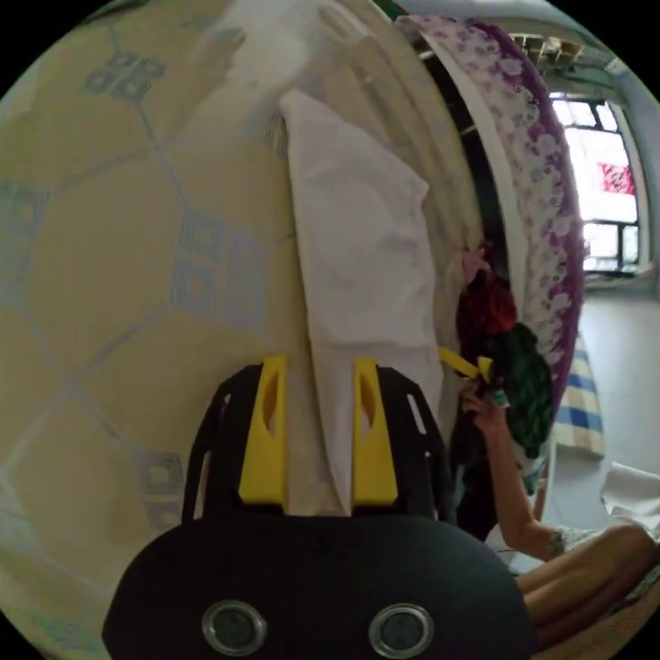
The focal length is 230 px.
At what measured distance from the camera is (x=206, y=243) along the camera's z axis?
0.12 m

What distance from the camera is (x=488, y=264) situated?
0.89m

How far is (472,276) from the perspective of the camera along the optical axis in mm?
856

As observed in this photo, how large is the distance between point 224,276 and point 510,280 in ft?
3.86

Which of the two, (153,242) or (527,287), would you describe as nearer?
(153,242)

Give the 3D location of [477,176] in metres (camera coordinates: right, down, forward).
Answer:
(0.623, -0.680, 0.775)

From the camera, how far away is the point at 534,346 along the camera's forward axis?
899mm

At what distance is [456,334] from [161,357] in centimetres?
75.6

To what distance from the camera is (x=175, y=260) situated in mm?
102

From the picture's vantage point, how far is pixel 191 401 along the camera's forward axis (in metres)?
0.11

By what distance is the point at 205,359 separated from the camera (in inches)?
4.53

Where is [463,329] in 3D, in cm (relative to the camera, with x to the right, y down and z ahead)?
(42.7, -1.2, 68.3)

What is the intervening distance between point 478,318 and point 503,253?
1.544 feet

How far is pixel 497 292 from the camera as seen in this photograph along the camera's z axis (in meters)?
0.77

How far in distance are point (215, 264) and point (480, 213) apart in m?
1.17

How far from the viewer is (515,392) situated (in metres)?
0.73

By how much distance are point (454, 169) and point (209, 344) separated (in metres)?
1.04

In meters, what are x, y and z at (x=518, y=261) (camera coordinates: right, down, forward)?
(0.822, -0.325, 0.813)

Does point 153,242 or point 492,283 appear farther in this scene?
point 492,283

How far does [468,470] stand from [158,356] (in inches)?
40.43
